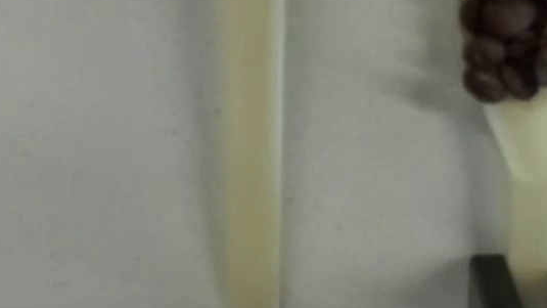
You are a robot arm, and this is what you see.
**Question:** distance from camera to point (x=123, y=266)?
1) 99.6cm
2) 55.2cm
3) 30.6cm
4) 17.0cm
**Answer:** 4

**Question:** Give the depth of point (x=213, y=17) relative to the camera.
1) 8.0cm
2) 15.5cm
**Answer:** 2

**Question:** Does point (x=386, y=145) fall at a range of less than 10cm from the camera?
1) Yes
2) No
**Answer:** 2

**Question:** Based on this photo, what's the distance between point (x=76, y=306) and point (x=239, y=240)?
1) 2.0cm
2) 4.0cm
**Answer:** 2

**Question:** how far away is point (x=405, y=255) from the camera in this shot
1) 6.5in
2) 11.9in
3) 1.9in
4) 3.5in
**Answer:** 1

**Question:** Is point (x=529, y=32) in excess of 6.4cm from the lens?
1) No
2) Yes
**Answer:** 2

